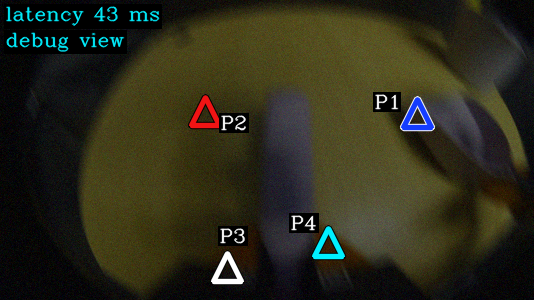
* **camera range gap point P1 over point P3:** 3.4 inches
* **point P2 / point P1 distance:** 10.8 inches
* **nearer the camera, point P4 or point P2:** point P4
